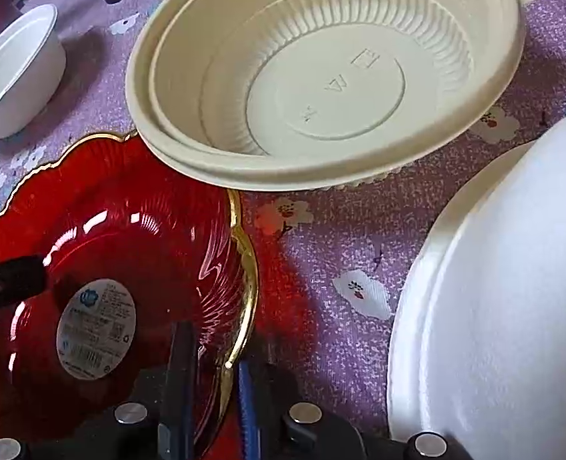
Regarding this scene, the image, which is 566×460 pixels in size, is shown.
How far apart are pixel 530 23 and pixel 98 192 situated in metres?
0.216

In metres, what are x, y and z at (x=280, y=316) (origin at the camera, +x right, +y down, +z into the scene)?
(0.000, 0.028, 0.130)

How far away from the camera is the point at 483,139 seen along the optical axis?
0.437ft

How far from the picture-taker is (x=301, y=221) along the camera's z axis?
14.3 centimetres

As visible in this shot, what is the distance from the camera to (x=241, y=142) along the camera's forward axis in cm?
15.6

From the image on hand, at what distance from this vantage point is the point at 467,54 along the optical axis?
0.406 feet

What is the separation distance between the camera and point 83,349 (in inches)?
5.76

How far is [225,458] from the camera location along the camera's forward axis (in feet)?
0.366

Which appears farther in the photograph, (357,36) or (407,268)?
(357,36)

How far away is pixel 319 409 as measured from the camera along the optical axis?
0.258ft

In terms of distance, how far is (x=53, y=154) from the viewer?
0.223 meters

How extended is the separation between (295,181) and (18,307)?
0.152 metres

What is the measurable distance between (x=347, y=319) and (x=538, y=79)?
0.400 ft

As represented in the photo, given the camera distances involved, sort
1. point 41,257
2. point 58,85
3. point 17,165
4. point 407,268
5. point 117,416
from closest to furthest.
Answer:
point 117,416
point 407,268
point 41,257
point 17,165
point 58,85

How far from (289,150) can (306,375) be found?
81 millimetres

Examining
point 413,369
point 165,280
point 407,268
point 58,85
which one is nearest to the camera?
point 413,369

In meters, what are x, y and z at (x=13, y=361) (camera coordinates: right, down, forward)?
(-0.121, 0.062, 0.151)

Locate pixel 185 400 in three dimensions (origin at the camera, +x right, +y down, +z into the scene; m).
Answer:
(-0.019, 0.036, 0.078)

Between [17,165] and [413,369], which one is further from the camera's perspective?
[17,165]

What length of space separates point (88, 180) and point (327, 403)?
138 mm

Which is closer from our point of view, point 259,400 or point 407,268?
point 259,400

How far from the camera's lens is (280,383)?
9.0 cm
